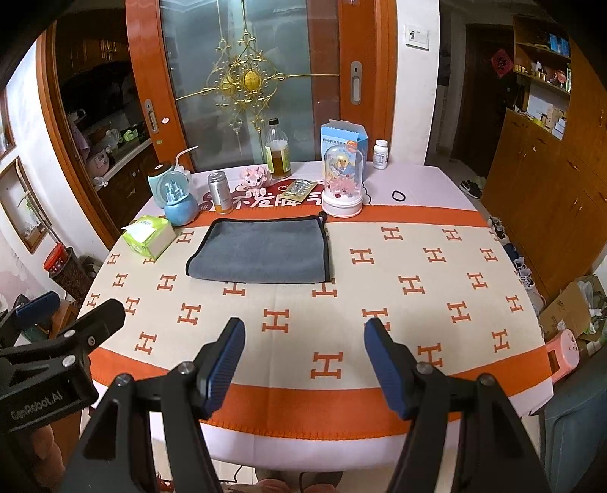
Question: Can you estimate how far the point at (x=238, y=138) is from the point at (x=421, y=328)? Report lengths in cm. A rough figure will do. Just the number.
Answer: 88

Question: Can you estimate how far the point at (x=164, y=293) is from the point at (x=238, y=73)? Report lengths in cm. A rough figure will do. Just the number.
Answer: 74

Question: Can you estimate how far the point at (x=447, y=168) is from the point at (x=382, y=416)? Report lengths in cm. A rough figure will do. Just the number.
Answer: 310

